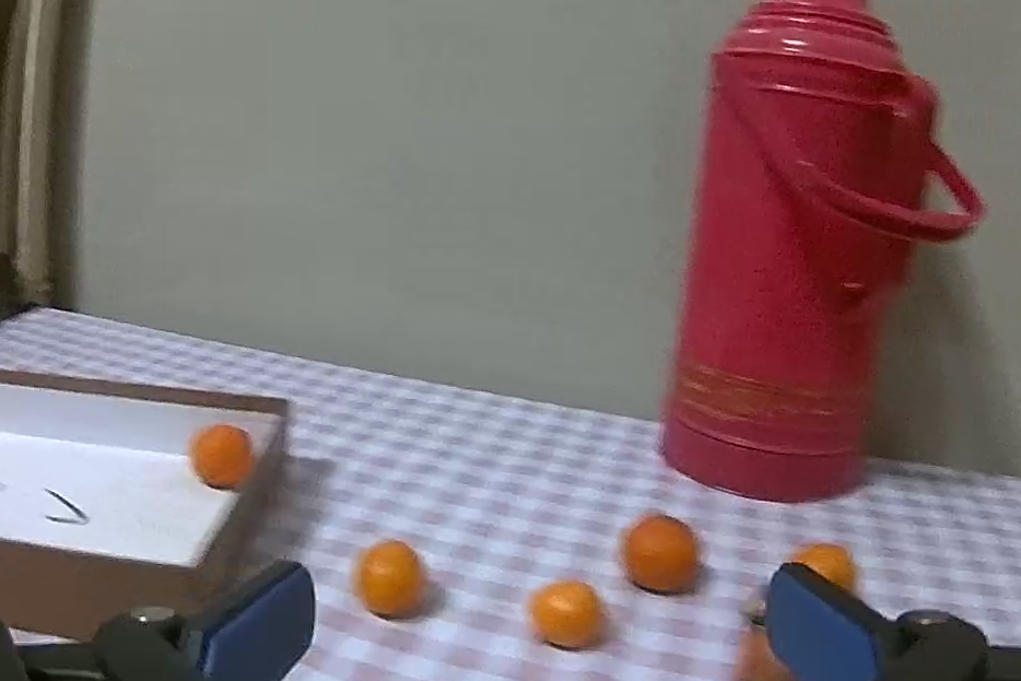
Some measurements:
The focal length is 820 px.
The tall red flask and the rough orange fruit located at x=390, y=573: which of them is farther from the lens?
the tall red flask
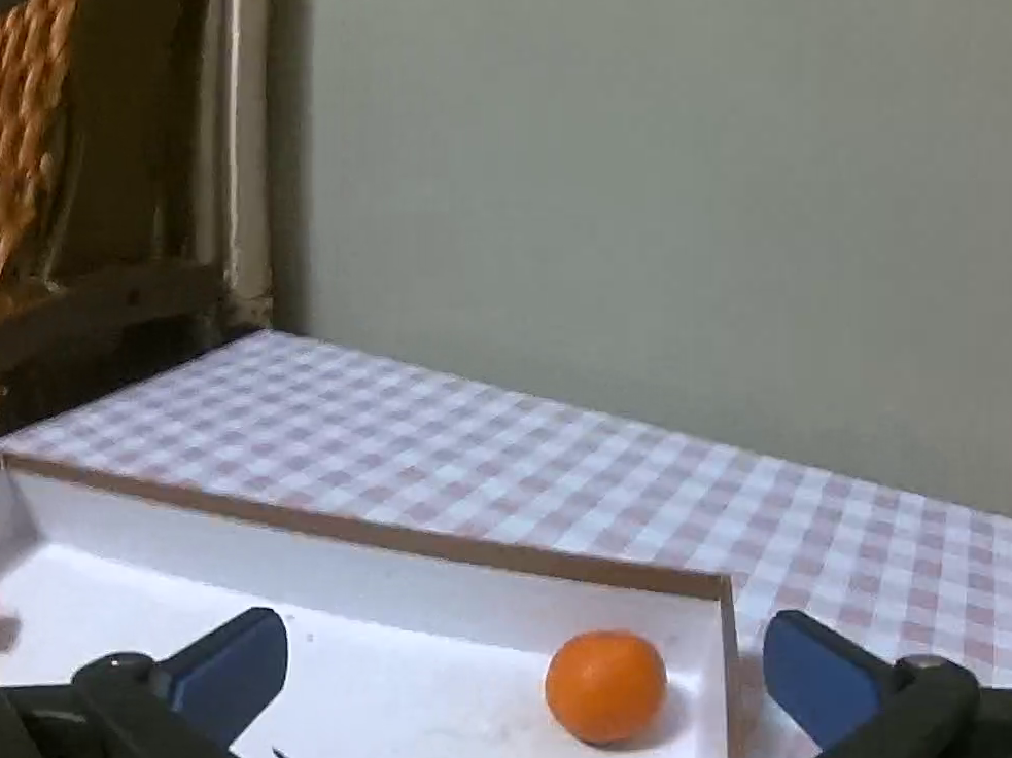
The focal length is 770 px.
The shallow white box and the small orange located at x=607, y=681: which of them is farther from the lens?
the shallow white box
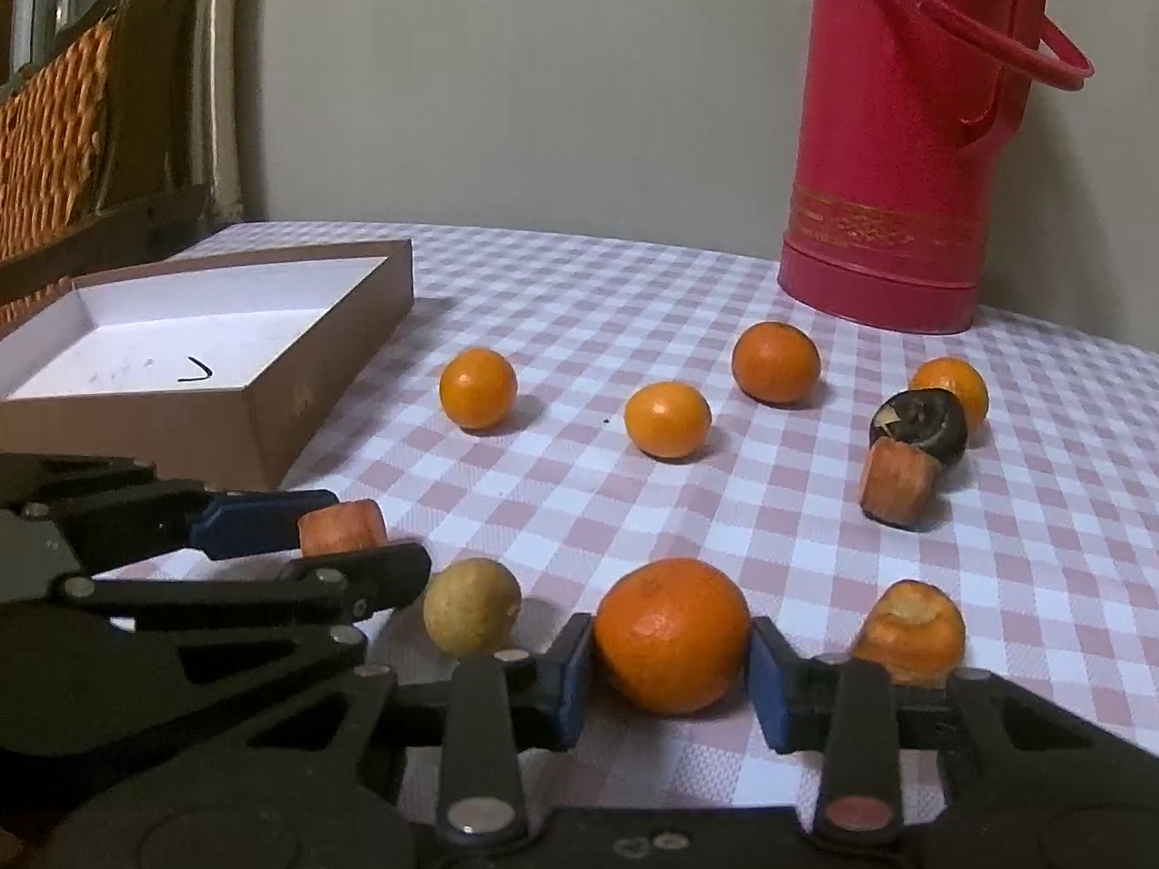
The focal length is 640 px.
The round orange located at x=670, y=631 and the tall red flask: which of them is farther from the lens?
the tall red flask
